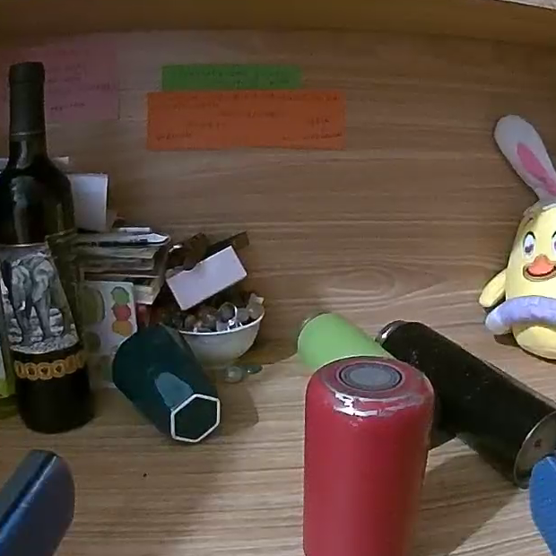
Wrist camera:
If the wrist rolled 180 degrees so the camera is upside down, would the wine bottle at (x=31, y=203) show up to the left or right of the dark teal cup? right
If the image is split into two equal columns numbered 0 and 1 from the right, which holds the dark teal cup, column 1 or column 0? column 1
